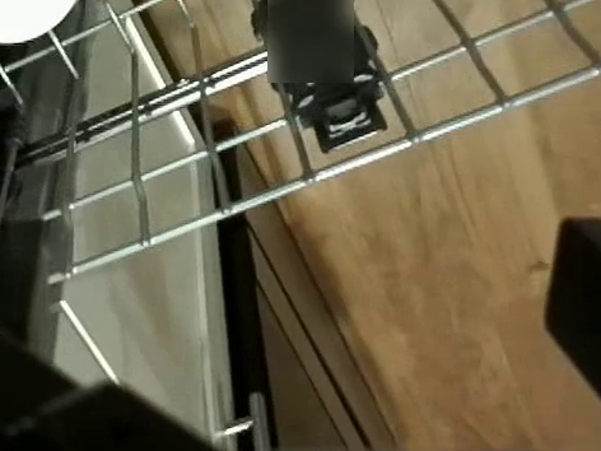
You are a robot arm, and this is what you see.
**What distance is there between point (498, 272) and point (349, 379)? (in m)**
Straight line: 0.295 m.

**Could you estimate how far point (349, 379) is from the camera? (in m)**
About 1.423 m from the camera.

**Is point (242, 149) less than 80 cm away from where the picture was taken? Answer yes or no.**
no

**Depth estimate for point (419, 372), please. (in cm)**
About 163.7 cm.

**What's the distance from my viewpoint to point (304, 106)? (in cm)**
Close to 45.0 cm.

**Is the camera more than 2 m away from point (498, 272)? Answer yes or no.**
no

